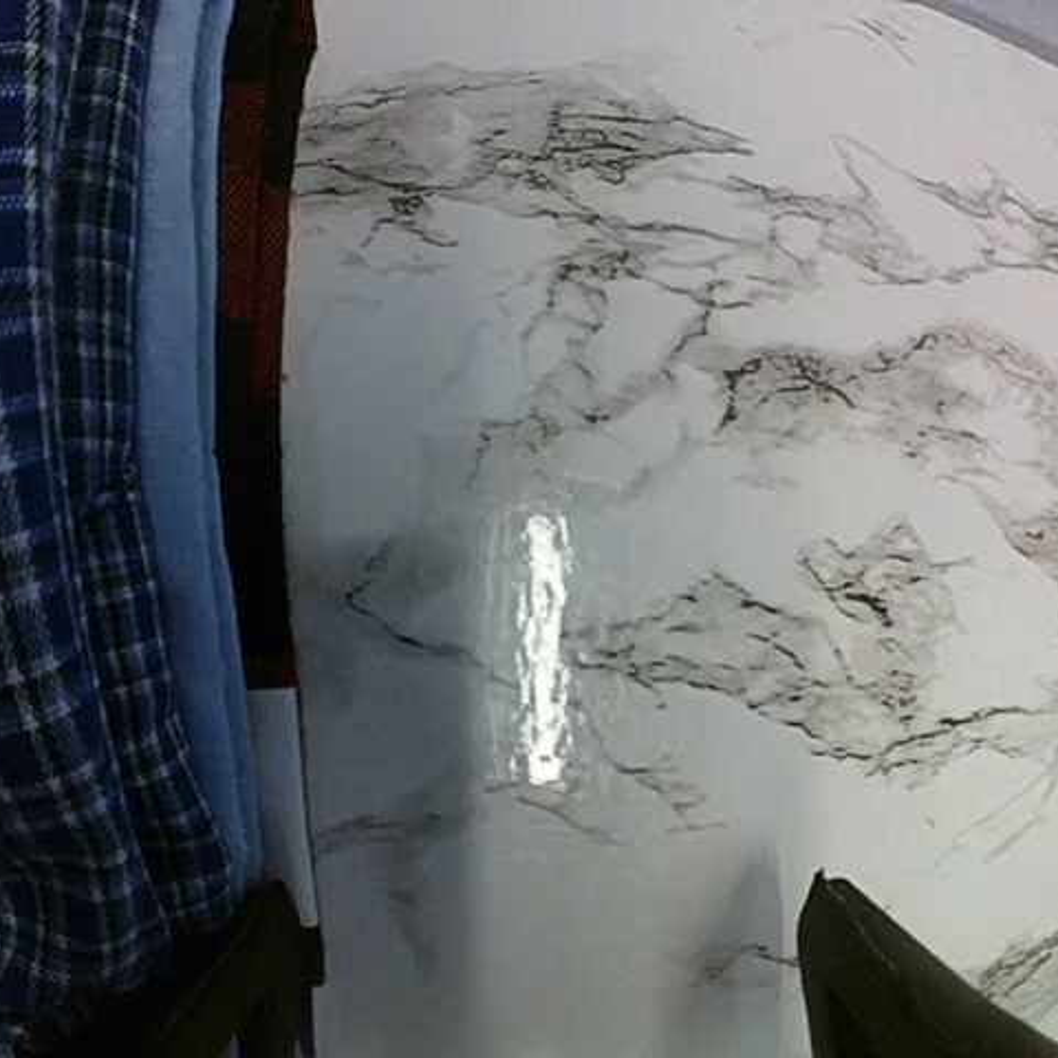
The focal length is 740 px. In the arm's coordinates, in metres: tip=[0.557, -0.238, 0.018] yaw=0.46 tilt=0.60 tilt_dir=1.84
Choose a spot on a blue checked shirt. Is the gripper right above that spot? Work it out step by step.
Blue checked shirt: at (23, 849)
Where the gripper would land: (541, 907)
Gap right in the picture ≈ -0.054 m
Gap up in the picture ≈ 0.019 m
Picture right, in the arm's axes = (cos(yaw), sin(yaw)) = (cos(0.46), sin(0.46)) = (0.896, 0.444)
Picture up, in the arm's axes = (-sin(yaw), cos(yaw)) = (-0.444, 0.896)
Move = gap right × picture right + gap up × picture up = -0.054 × (0.896, 0.444) + 0.019 × (-0.444, 0.896) = (-0.057, -0.007) m
Goal = tip + move = (0.557, -0.238) + (-0.057, -0.007) = (0.500, -0.245) m
Distance to move = √((-0.057)² + (-0.007)²) = 0.057 m
Lined up (within 0.02 m)? 0.057 ≥ 0.02, so no
